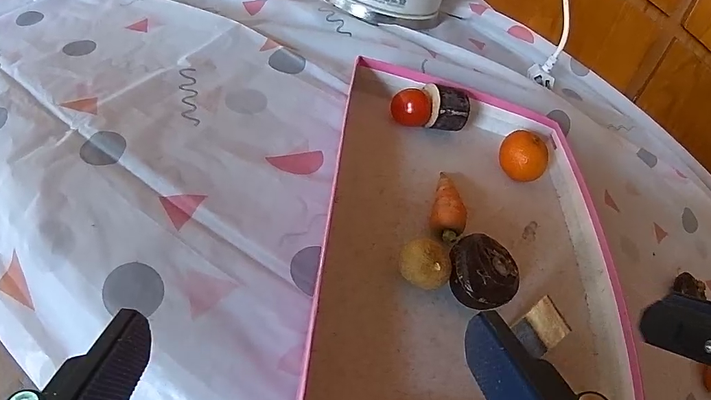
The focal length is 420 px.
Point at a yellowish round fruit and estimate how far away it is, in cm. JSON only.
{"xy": [424, 262], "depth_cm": 20.5}
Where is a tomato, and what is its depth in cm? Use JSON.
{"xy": [410, 107], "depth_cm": 29.9}
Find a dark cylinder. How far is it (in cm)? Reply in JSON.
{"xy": [449, 108], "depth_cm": 29.5}
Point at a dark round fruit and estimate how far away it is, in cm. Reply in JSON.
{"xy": [484, 272], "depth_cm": 20.4}
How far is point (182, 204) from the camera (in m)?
0.228
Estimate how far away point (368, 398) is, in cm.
17.4
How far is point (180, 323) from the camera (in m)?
0.183
